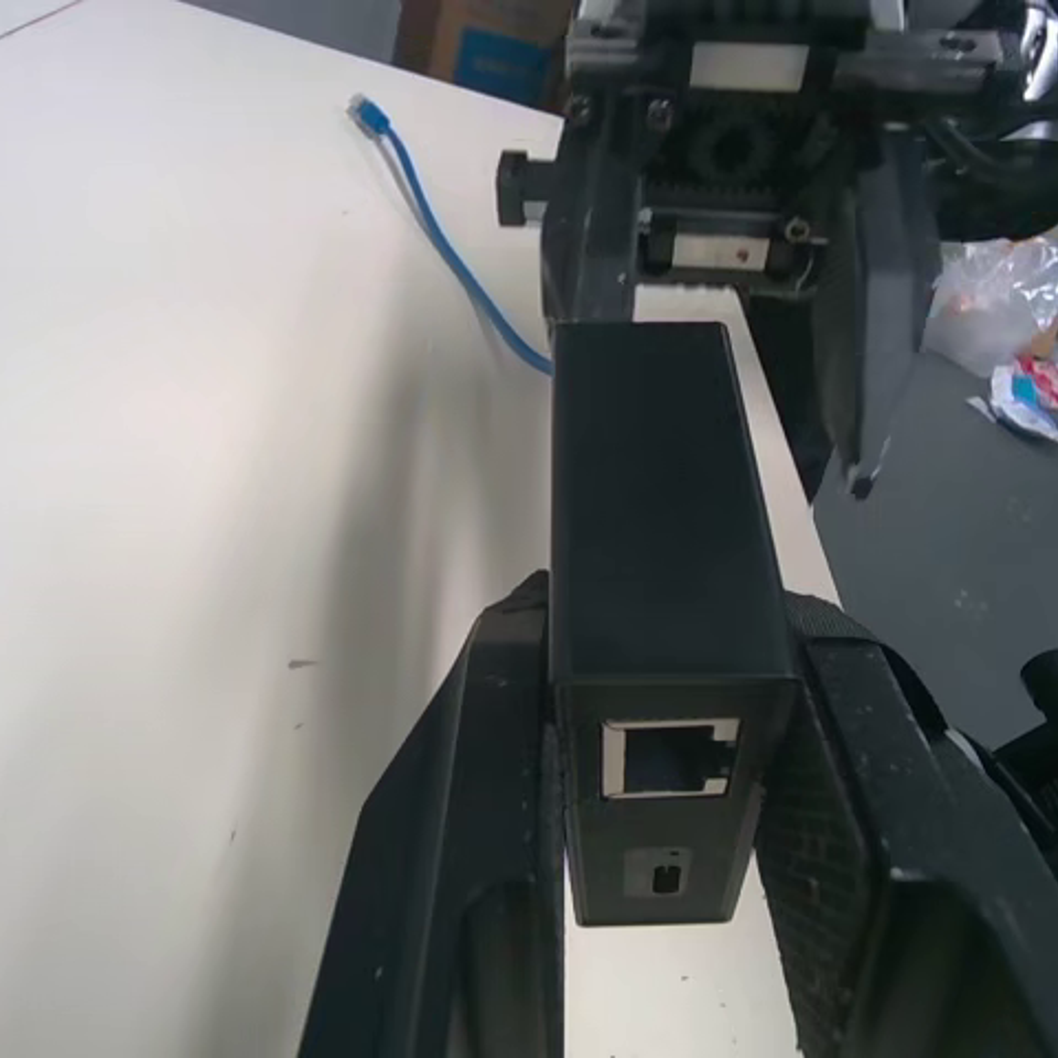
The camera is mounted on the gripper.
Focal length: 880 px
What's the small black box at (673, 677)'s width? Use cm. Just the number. 1.9
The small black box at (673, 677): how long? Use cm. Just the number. 6.4
